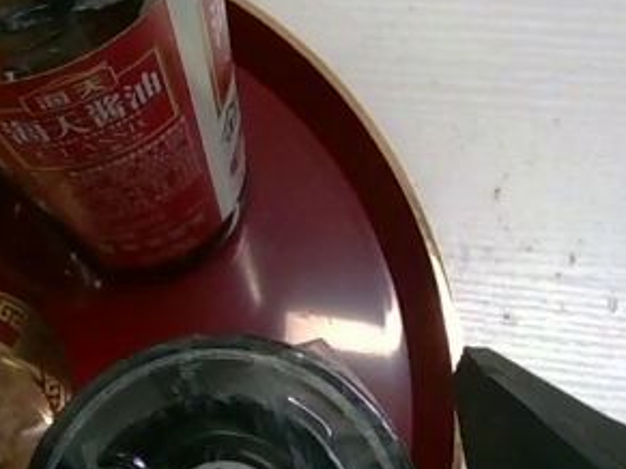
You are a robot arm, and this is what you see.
Pixel (x=250, y=461) and pixel (x=549, y=435): which is further from the camera?
pixel (x=250, y=461)
Pixel (x=160, y=74) and pixel (x=609, y=265): which is further from the camera?
pixel (x=609, y=265)
Pixel (x=216, y=1) and pixel (x=48, y=244): which is further from the camera?
pixel (x=48, y=244)
Tell me if pixel (x=620, y=414) is nearer to the camera than 0.13 m. Return a boolean.
false
Could you work out the distance between pixel (x=48, y=244) and pixel (x=549, y=435)?
roughly 0.199 m
What's the 3D distance pixel (x=250, y=461) to pixel (x=609, y=265)?
roughly 0.183 m
How much distance lies between pixel (x=160, y=74) and pixel (x=216, y=1), point to point?
roughly 0.021 m
